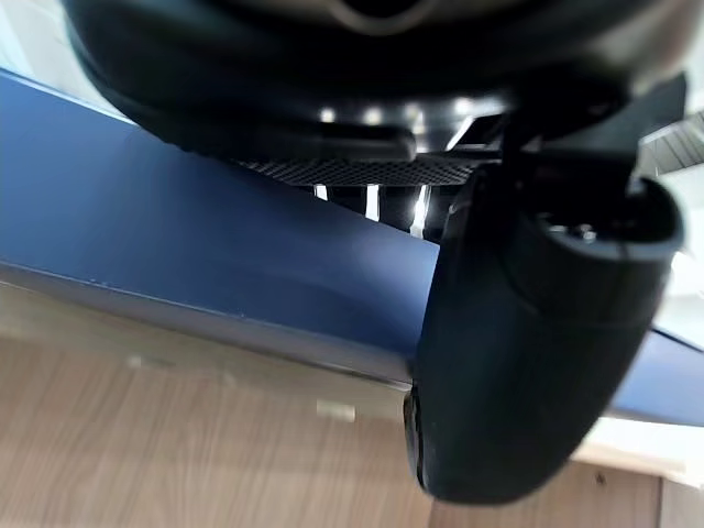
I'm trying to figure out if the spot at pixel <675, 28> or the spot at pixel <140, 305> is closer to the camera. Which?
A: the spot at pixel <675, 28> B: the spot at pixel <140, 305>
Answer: A: the spot at pixel <675, 28>
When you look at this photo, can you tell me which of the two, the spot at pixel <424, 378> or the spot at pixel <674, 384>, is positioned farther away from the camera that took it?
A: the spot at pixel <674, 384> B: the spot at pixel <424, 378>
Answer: A: the spot at pixel <674, 384>
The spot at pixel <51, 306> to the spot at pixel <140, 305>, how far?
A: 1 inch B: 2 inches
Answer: A: 1 inch
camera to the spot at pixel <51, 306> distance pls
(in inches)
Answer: 3 inches.
